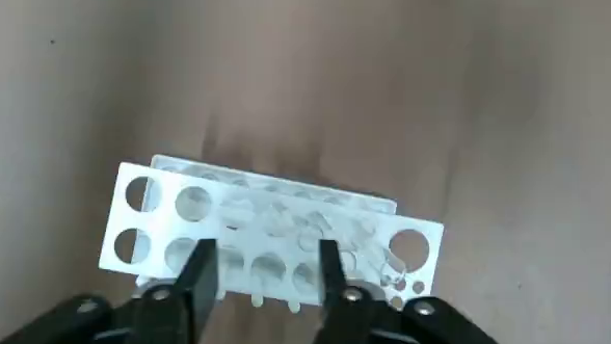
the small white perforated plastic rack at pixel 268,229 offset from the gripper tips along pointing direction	109 mm
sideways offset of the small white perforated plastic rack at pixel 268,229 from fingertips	8 mm left
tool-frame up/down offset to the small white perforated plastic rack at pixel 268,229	29 mm down
